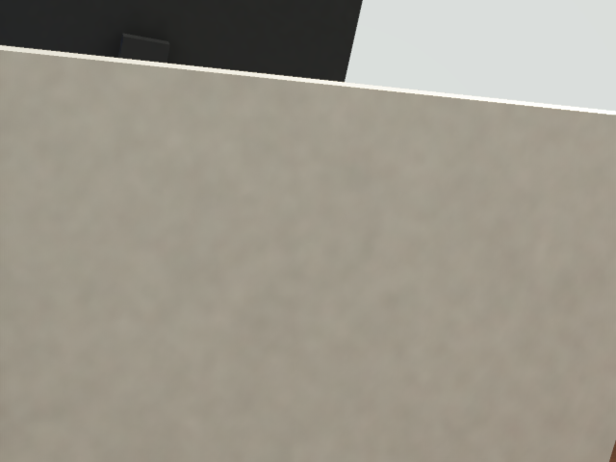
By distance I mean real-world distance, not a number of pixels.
the spot at [230, 51] to the spot at [284, 25] straight line - 0.07 m
the spot at [331, 283] to the spot at [39, 375] straight line - 0.31 m
the spot at [513, 395] to the spot at [399, 215] straight line - 0.32 m
depth reading for the spot at [284, 25] - 1.54 m
range to the spot at [399, 215] - 1.30 m
